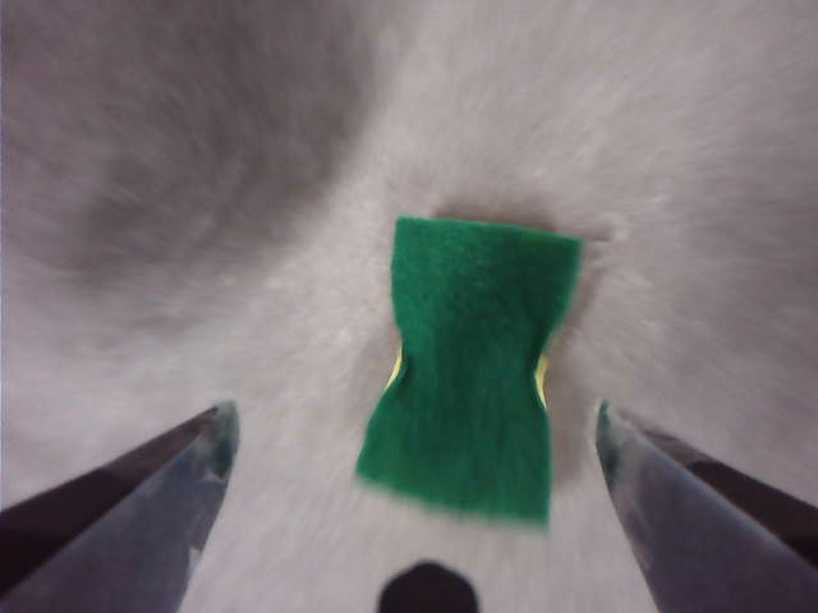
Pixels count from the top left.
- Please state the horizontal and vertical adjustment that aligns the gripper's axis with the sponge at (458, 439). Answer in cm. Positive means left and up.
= -1.3, -4.1
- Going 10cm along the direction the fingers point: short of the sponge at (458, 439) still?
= no
